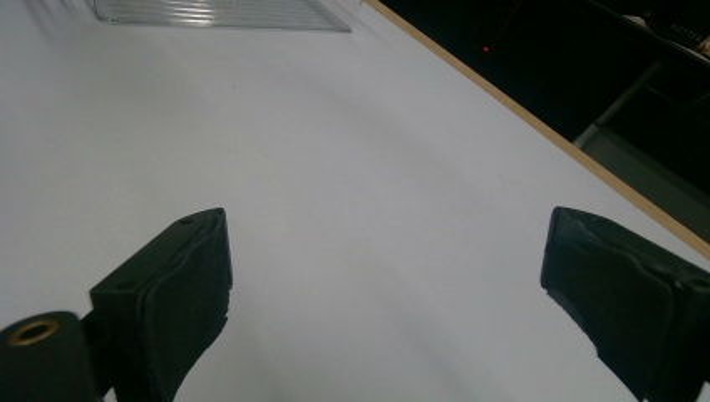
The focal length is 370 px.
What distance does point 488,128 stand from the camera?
36.7cm

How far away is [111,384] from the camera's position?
0.059 m

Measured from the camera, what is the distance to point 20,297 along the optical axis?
129mm

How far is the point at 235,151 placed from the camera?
0.217 metres

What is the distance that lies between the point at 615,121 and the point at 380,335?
1630mm

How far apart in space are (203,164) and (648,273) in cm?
19.6

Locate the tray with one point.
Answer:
(220, 12)

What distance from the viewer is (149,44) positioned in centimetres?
26.3

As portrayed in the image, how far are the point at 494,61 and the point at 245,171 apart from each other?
187.5 cm

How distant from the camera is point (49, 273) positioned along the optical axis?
137 millimetres

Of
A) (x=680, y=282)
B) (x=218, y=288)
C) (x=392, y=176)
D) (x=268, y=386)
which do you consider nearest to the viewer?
(x=680, y=282)

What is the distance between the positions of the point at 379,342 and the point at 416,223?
0.087 m

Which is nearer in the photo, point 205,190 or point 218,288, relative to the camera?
point 218,288

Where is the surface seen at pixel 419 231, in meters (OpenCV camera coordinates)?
(0.040, 0.019, 0.226)

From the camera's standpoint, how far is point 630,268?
6.9cm

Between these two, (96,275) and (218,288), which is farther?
(96,275)

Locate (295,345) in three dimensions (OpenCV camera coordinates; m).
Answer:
(-0.024, 0.060, 0.151)

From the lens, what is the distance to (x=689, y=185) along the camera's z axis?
132.5 centimetres
